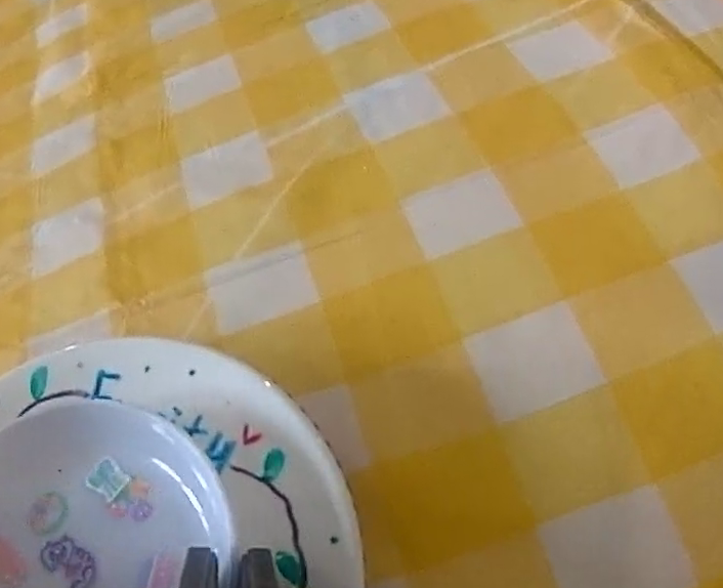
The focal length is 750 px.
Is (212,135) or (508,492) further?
(212,135)

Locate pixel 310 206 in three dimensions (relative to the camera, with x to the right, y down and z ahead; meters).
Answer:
(-0.016, -0.028, 0.245)

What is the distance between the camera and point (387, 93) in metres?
0.27

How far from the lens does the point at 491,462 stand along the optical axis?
7.16 inches

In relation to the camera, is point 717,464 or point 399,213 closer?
point 717,464

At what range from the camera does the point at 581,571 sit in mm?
161

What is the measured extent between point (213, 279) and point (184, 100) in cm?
9.9

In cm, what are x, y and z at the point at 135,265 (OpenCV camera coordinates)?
(-7.4, -1.0, 24.8)

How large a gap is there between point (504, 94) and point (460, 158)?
0.111ft

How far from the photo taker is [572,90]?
0.25 meters

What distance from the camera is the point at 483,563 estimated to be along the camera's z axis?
167mm

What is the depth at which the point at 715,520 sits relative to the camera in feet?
0.53

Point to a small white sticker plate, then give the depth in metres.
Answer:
(88, 505), 0.163 metres

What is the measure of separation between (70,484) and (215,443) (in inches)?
1.47

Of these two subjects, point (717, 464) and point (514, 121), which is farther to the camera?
point (514, 121)

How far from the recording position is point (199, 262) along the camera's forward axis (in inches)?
9.52

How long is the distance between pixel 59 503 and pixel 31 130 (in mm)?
210

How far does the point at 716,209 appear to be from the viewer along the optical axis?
210 millimetres
